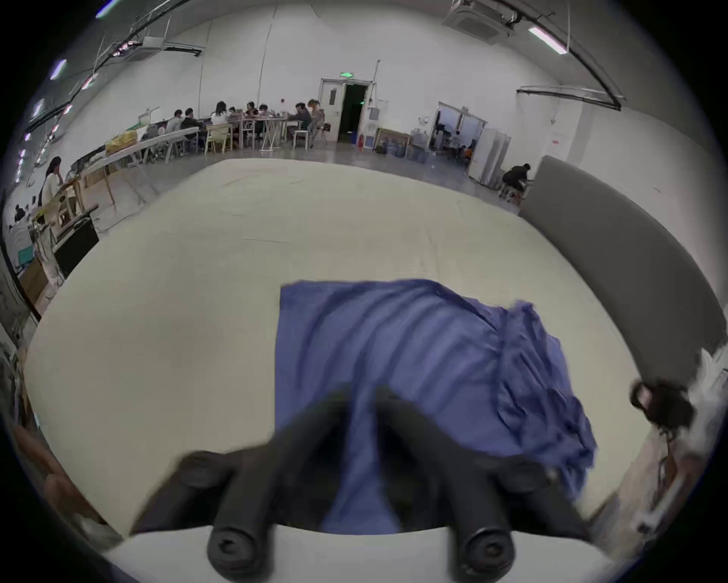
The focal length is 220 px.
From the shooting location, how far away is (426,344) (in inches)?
11.74

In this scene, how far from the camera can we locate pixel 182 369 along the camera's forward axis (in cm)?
19.9

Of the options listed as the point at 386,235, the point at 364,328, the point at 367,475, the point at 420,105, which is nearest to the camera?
the point at 367,475

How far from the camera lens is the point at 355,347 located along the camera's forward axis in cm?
27.8

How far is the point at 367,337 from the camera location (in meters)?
0.29

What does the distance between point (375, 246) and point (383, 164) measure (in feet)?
15.38

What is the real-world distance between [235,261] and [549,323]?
70.7 centimetres

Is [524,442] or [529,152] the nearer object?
[524,442]

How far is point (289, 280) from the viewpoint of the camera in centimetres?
34.7

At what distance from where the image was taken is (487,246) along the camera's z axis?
2.012 ft

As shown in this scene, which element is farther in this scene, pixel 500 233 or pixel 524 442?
pixel 500 233

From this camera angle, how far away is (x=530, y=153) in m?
5.23

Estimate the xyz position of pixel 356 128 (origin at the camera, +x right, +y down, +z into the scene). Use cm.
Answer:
(-24.6, -531.3, 568.1)

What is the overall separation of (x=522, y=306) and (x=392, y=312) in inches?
12.02

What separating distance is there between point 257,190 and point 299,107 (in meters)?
5.08

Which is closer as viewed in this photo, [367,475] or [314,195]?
[367,475]

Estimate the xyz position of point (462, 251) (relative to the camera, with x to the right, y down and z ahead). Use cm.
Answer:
(26.5, -11.0, 53.9)

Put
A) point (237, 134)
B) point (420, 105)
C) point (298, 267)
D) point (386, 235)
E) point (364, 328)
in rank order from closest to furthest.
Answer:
point (364, 328) → point (298, 267) → point (386, 235) → point (237, 134) → point (420, 105)

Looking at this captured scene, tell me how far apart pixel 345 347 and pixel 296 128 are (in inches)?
217.54

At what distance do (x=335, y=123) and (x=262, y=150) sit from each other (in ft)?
9.66

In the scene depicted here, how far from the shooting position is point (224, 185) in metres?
0.65

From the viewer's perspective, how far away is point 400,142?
5.26 meters

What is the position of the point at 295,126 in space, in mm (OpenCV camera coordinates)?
(-1599, -3858, 3896)
